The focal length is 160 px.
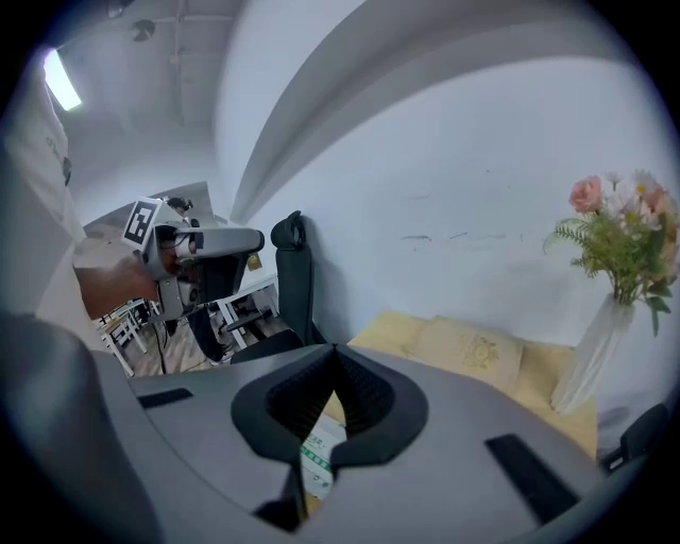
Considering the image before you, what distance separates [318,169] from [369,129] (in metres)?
0.271

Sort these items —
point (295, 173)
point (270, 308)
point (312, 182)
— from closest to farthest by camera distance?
point (312, 182), point (295, 173), point (270, 308)

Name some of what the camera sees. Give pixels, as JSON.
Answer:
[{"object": "printed pack", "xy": [317, 462]}]

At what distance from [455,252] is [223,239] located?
44.4 centimetres

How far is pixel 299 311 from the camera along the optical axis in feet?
2.414

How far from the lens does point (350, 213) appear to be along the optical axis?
541 mm

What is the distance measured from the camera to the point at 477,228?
27.7cm

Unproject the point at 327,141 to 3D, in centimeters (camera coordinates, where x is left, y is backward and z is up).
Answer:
(3.9, -48.7, 44.7)

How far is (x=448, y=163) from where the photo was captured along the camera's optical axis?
270mm

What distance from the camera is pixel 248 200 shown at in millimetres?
1365

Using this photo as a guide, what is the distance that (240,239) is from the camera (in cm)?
17.2

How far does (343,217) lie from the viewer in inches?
22.51

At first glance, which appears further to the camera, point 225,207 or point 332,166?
point 225,207

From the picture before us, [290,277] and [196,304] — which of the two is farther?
[290,277]

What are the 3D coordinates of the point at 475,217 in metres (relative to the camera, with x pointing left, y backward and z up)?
(-0.291, -0.272, 0.106)

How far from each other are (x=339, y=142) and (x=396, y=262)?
436 millimetres

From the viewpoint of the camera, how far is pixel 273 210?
1050 mm

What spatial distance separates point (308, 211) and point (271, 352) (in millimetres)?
842
